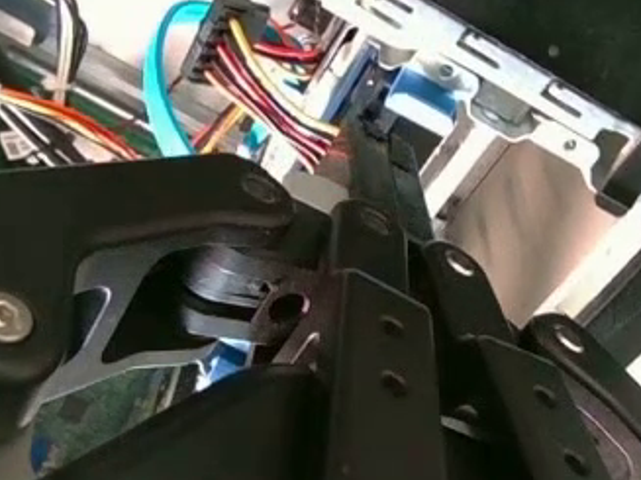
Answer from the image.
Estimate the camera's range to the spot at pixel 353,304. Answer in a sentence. The spot at pixel 353,304 sits about 9.5 cm away.
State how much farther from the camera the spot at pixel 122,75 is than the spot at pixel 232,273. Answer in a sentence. It's 24.3 cm deeper.
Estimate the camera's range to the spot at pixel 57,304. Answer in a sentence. It's roughly 7.9 cm from the lens.
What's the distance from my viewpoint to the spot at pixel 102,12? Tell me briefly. 34.3 cm, roughly.
